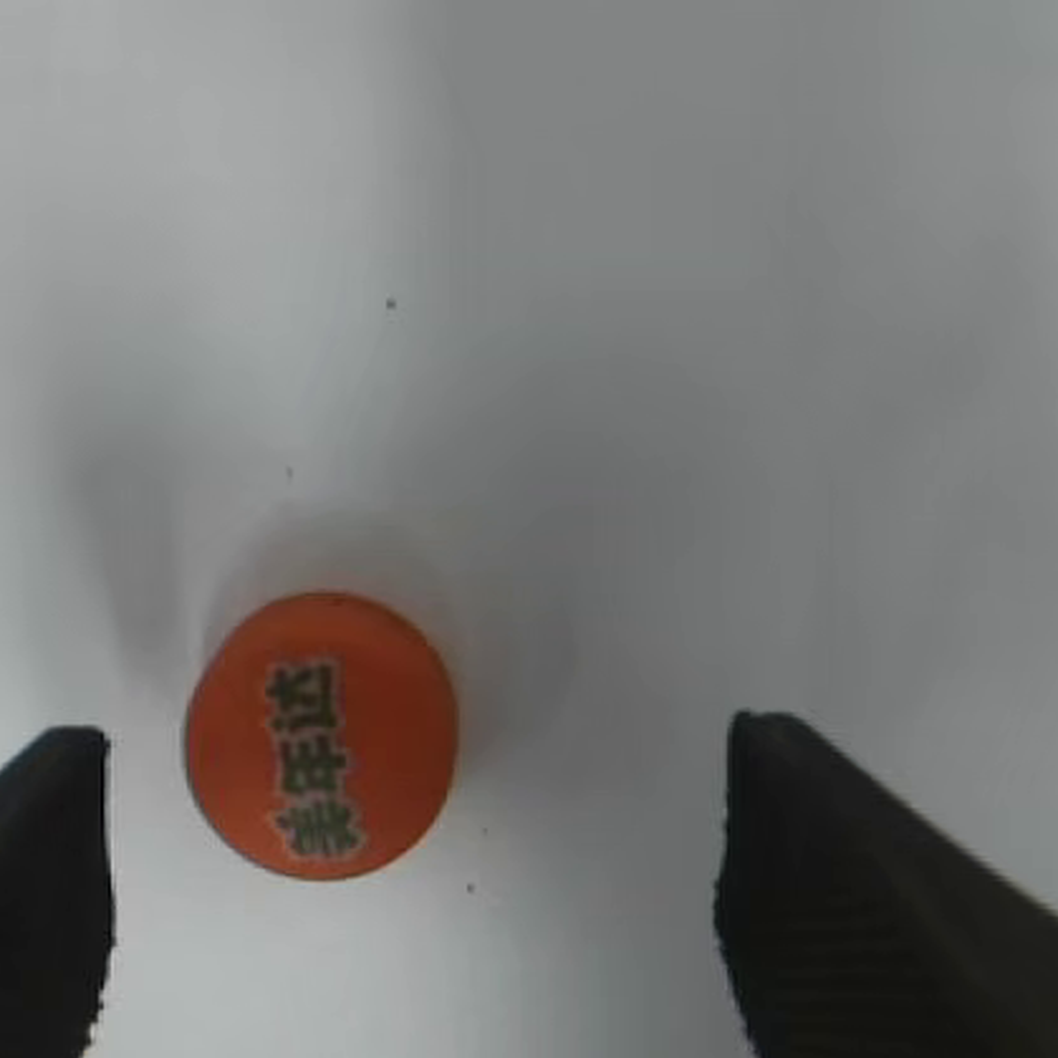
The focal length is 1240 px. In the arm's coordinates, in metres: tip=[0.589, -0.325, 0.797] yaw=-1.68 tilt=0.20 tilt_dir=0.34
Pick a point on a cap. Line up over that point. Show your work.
Cap: pixel (321, 733)
Going straight down, the gripper lands at: (422, 809)
Gap right in the image: about -0.010 m
Gap up in the image: about 0.009 m
Image right, in the arm's axes = (cos(yaw), sin(yaw)) = (cos(-1.68), sin(-1.68)) = (-0.109, -0.994)
Image up, in the arm's axes = (-sin(yaw), cos(yaw)) = (0.994, -0.109)
Move = gap right * image right + gap up * image up = -0.010 * (-0.109, -0.994) + 0.009 * (0.994, -0.109) = (0.010, 0.009) m
Goal = tip + move = (0.589, -0.325) + (0.010, 0.009) = (0.599, -0.316) m
Length of the move = sqrt(0.010^2 + 0.009^2) = 0.013 m
Lined up to begin with (within 0.02 m)? 0.013 < 0.02, so yes
